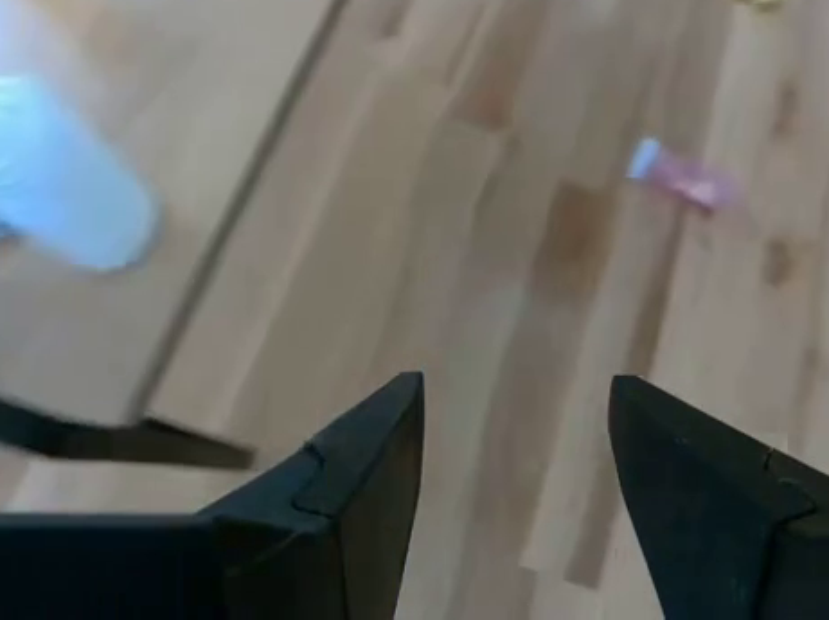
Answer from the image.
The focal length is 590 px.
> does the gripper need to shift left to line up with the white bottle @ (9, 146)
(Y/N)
Y
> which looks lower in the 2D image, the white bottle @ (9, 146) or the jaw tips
the jaw tips
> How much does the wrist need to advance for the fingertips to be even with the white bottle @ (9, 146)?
4.4 centimetres
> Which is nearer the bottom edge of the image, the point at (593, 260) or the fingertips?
the fingertips
